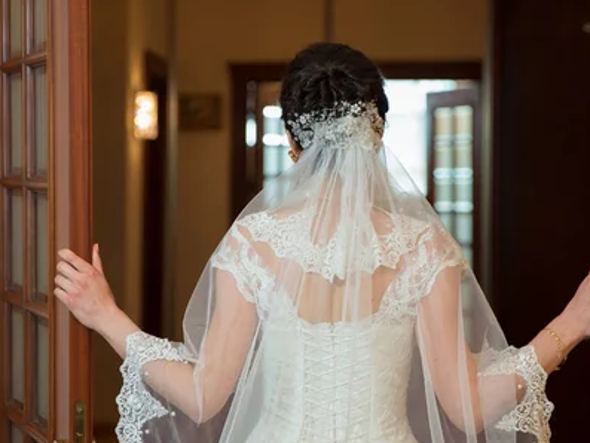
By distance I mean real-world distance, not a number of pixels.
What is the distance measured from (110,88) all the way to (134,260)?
2.98 feet

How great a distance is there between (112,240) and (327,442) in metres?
3.73

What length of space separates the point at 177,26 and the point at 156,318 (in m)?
1.55

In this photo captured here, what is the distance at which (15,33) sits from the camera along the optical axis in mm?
2506

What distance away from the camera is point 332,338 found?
208 centimetres

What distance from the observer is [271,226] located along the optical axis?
6.91ft

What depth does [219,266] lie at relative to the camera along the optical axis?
83.2 inches

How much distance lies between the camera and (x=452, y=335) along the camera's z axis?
2.09 metres

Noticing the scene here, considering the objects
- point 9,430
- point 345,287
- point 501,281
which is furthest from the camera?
point 501,281

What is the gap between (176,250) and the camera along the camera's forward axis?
586cm

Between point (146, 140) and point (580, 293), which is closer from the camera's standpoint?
point (580, 293)

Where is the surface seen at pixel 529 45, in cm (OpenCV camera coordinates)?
(117, -88, 543)

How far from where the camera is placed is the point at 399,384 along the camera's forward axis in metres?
2.14

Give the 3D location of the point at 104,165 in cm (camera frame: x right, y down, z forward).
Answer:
(-99, -29, 568)

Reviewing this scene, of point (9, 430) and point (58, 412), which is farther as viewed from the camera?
point (9, 430)

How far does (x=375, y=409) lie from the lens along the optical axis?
6.95 feet

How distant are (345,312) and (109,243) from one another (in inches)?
148

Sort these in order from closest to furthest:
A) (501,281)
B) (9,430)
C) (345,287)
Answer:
(345,287), (9,430), (501,281)

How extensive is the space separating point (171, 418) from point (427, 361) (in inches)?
20.7

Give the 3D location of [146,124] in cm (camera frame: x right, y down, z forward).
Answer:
(-79, -52, 582)

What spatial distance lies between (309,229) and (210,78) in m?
3.90

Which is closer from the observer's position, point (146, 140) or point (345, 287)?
point (345, 287)

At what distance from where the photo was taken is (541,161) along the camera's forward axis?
5415 mm
